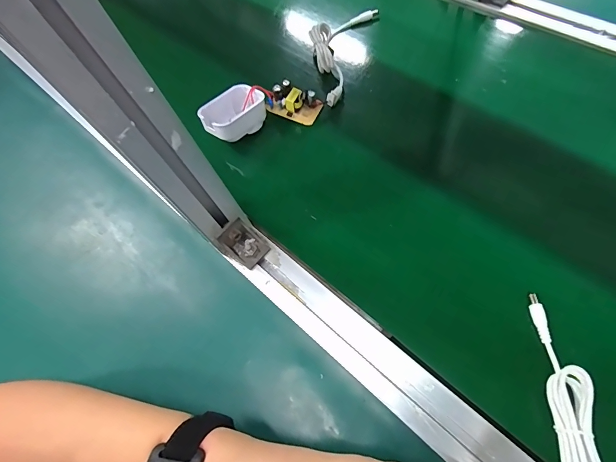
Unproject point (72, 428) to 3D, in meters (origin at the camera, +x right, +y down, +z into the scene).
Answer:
(-0.148, 0.125, 0.248)

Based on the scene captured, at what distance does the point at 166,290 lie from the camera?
1.190 feet

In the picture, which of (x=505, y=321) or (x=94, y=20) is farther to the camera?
(x=505, y=321)

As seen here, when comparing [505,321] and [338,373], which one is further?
[505,321]

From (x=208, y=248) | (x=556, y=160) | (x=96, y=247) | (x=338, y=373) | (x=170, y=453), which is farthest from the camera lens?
(x=556, y=160)

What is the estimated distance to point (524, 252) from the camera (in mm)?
477

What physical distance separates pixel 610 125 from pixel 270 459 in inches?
19.83

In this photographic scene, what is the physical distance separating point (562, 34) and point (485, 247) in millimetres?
274

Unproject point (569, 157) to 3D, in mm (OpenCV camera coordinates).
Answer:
(329, -92, 451)

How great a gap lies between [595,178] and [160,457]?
20.69 inches

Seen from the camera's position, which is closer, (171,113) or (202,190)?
(171,113)

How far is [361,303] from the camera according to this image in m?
0.49

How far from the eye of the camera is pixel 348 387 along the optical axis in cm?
28.9

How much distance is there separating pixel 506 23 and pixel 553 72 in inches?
3.31

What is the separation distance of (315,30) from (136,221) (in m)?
0.31

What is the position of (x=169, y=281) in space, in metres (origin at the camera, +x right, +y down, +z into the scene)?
(-0.130, 0.048, 0.366)

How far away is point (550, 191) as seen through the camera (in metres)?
0.47

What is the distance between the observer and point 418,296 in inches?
19.36

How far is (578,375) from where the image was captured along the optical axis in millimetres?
238

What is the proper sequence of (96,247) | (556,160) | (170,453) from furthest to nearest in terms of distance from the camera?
(556,160) → (96,247) → (170,453)

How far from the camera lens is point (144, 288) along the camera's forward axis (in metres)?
0.37

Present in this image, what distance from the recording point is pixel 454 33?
1.724ft

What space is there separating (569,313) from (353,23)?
465mm
